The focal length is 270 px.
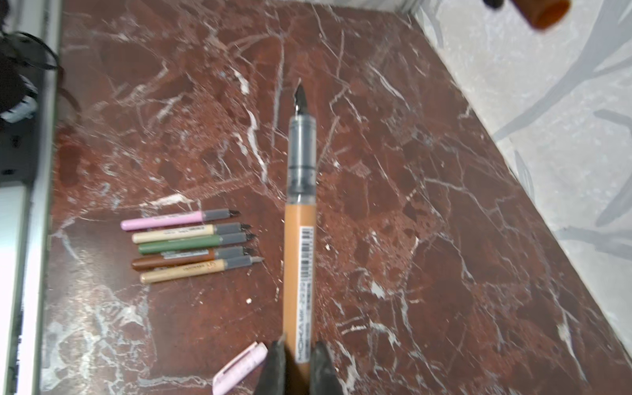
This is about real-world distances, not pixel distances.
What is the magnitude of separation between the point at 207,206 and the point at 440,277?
0.321 m

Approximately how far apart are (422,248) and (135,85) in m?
0.450

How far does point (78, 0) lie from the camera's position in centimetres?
37.7

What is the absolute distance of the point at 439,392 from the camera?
313 millimetres

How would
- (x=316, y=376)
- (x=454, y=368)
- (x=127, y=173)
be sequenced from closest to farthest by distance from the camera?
(x=316, y=376), (x=127, y=173), (x=454, y=368)

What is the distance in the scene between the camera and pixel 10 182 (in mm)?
245

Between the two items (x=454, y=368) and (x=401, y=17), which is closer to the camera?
(x=454, y=368)

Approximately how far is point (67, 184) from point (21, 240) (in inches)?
2.51

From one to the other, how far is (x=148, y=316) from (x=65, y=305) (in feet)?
0.239

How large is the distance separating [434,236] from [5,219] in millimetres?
507

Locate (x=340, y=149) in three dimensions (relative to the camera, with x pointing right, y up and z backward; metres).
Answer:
(0.036, 0.070, -0.421)

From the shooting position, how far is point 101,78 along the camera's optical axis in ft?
1.100

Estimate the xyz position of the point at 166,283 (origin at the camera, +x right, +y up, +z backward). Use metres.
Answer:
(-0.154, -0.082, -0.262)

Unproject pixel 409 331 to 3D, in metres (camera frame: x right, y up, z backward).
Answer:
(0.111, -0.151, -0.332)

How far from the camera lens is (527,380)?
1.175ft

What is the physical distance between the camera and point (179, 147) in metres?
0.331

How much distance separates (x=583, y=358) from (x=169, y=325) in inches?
21.47

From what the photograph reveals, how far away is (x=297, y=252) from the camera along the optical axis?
92mm

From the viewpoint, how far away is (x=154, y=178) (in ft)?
0.993

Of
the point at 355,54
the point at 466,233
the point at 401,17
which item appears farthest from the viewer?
the point at 401,17

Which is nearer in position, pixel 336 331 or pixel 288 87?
pixel 336 331

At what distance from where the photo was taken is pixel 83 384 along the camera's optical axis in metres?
0.210

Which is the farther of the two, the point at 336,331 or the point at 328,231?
the point at 328,231
